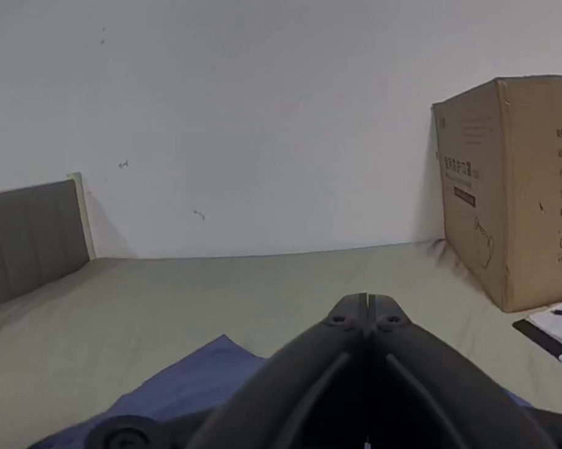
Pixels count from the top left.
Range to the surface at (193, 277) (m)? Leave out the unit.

1.17

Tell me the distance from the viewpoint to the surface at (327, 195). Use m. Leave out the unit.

1.27

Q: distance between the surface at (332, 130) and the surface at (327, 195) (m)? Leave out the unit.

0.24

